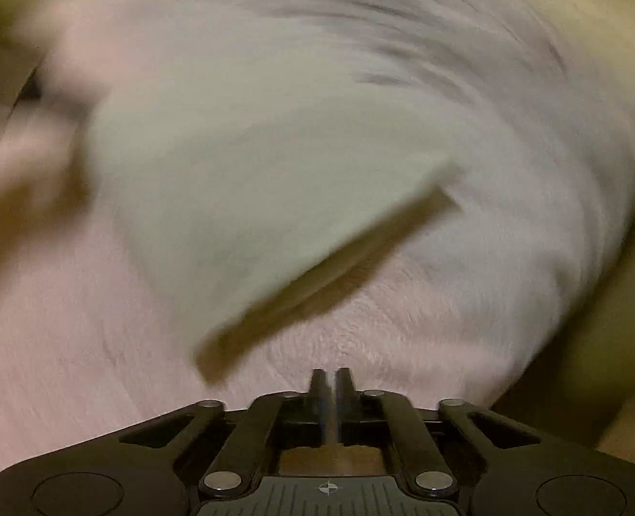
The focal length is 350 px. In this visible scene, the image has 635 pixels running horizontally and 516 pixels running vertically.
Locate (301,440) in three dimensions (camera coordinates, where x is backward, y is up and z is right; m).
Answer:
(-0.083, -0.046, -0.004)

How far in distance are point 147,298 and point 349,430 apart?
15.1cm

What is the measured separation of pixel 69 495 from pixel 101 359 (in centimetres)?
14.7

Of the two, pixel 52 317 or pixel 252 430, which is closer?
pixel 252 430

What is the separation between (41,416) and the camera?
0.142 metres

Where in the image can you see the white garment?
(281, 183)

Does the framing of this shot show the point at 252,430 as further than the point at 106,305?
No

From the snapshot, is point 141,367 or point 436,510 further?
point 141,367

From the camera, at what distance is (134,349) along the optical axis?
17.3 centimetres

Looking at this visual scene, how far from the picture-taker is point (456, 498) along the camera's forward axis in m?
0.050

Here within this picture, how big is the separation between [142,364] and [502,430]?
0.171m

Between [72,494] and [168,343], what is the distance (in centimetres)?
14.0

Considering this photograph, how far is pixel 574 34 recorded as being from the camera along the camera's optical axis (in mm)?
481

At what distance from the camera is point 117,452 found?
0.058 metres

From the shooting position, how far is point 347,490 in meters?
0.053

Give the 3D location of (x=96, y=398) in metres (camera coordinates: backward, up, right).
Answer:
(-0.154, -0.073, -0.119)

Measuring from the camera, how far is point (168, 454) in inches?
2.40

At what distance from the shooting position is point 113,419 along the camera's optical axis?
0.149 meters
